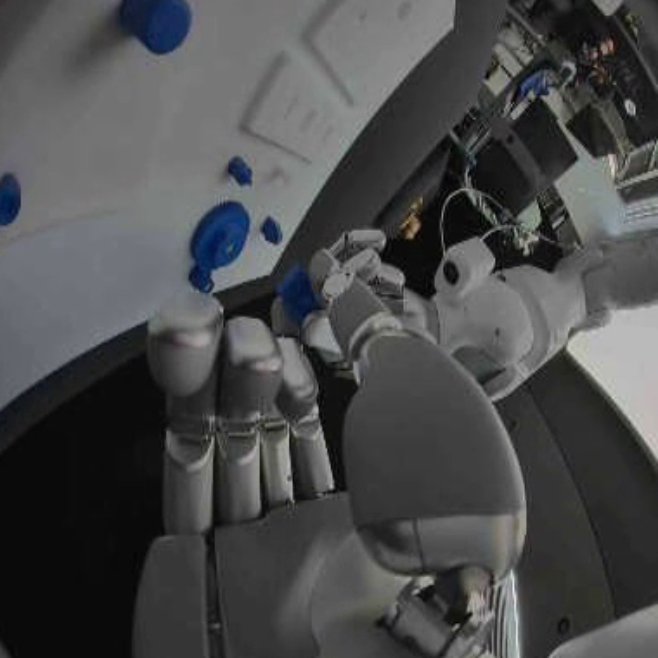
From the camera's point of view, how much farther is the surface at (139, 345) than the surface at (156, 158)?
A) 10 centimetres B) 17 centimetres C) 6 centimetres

A

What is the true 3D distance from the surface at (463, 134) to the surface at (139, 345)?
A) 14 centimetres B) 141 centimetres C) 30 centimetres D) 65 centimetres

B

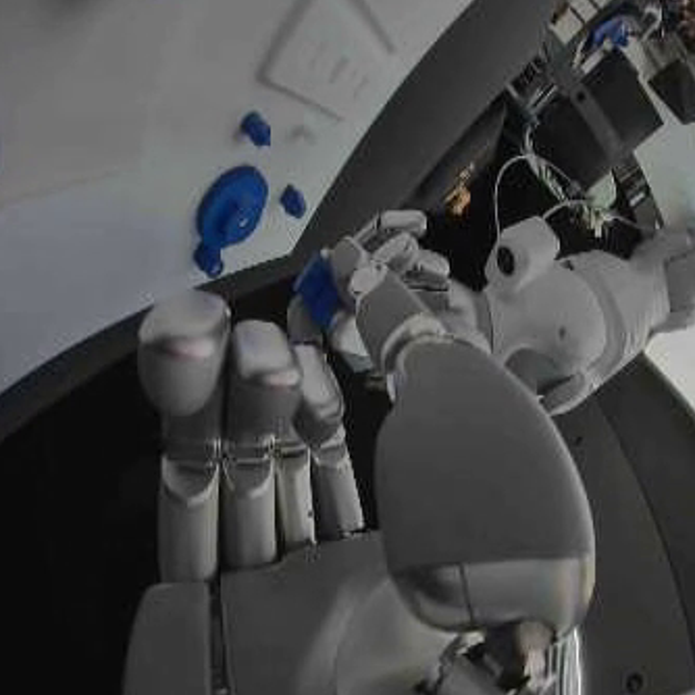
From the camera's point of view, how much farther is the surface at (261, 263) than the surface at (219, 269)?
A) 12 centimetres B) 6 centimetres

A

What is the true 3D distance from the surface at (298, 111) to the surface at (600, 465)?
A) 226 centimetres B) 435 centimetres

A

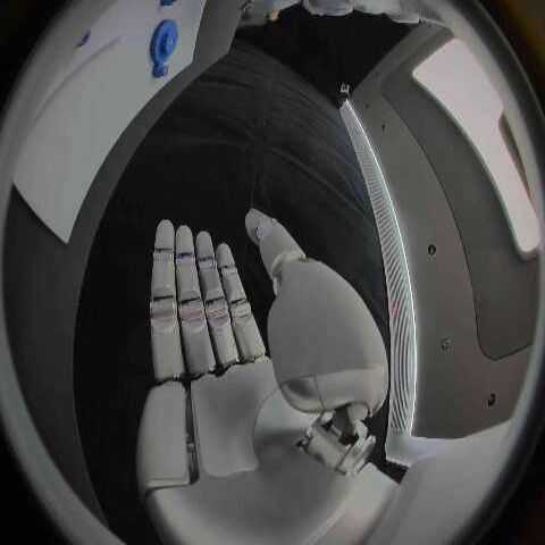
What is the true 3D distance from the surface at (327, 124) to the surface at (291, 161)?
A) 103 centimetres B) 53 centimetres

A

